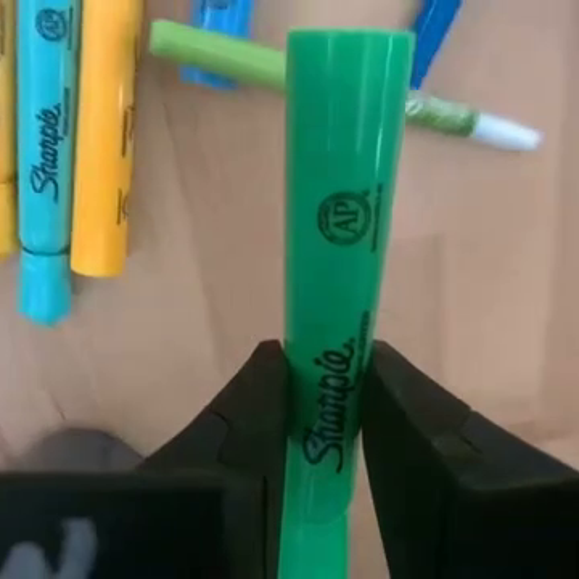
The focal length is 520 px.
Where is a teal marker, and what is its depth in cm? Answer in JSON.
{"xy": [39, 298], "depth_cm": 18.2}
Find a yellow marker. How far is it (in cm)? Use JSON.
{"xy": [110, 34], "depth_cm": 15.6}
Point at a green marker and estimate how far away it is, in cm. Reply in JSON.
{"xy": [246, 61], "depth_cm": 15.4}
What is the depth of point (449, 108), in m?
0.18
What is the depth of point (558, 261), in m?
0.22
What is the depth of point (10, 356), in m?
0.21
